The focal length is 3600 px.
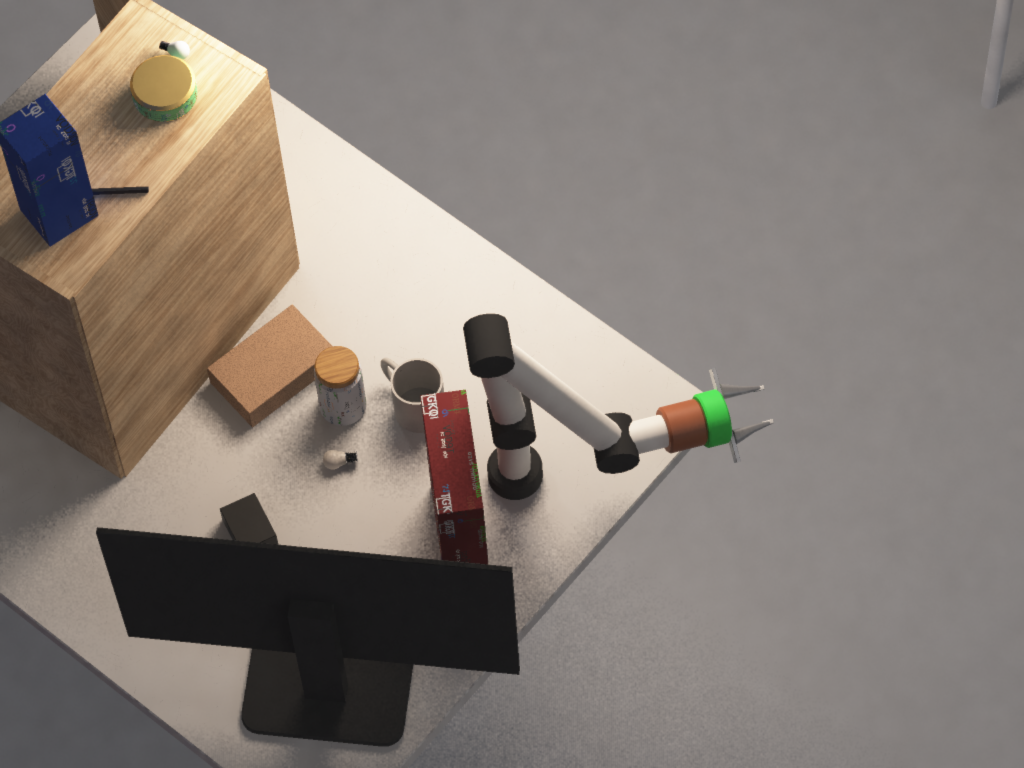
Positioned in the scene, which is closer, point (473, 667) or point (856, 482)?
point (473, 667)

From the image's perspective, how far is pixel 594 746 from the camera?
5792 millimetres

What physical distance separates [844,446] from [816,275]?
331 mm

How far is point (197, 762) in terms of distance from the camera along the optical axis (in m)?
5.801

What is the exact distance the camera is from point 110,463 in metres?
4.982

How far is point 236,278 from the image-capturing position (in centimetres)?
497.6

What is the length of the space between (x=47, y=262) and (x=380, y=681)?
74.0 cm

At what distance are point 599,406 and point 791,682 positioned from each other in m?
0.973

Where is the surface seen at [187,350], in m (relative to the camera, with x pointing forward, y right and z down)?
(4.960, -0.447, -0.046)

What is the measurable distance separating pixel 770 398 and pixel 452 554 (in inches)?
55.57

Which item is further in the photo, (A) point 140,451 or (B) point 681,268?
(B) point 681,268

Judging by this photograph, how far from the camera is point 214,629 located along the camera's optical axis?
4.730 metres

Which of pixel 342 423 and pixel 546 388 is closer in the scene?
pixel 546 388

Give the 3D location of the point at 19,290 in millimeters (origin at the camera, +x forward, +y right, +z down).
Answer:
(4644, -635, -121)

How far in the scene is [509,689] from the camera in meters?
5.843

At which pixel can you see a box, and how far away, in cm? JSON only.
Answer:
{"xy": [454, 477], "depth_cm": 468.6}

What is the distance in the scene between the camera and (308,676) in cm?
476.5

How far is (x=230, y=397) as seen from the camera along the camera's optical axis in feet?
16.503
